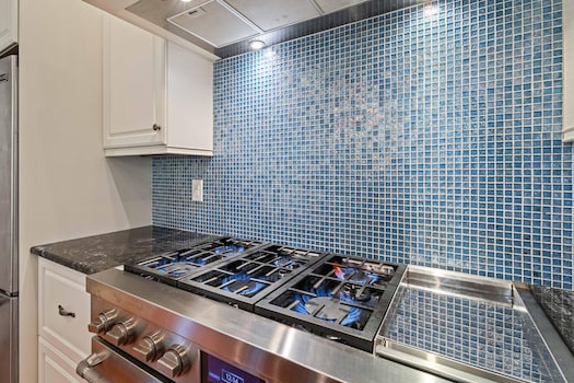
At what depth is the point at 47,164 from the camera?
1.35 meters

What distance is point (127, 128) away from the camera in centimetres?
145

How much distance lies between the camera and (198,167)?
1.67 meters

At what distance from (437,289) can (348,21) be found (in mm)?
1055

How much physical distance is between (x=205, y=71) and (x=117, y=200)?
0.92 metres

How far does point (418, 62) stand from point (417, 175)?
412 millimetres

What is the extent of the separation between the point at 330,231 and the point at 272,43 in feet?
3.01

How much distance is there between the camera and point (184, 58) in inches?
54.8

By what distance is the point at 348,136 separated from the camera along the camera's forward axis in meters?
1.24

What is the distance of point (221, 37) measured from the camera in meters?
1.29

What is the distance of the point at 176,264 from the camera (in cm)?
110

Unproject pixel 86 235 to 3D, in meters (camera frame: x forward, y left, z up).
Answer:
(1.53, 1.11, -0.24)

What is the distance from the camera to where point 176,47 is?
1.34m

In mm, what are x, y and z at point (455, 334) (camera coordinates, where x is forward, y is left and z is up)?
(703, -373, -319)

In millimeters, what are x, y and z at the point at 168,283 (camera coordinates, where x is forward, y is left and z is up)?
(933, 388, -299)

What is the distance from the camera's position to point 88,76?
151 centimetres

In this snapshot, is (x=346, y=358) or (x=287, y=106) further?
(x=287, y=106)

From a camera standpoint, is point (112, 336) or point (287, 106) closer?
point (112, 336)

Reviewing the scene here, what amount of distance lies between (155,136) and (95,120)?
1.68 feet

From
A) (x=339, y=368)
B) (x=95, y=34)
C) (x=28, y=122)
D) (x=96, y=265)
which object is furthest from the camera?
(x=95, y=34)

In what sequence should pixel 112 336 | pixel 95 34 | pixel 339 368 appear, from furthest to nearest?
pixel 95 34 > pixel 112 336 > pixel 339 368

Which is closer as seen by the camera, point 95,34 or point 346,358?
point 346,358

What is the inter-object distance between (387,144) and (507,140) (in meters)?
0.36
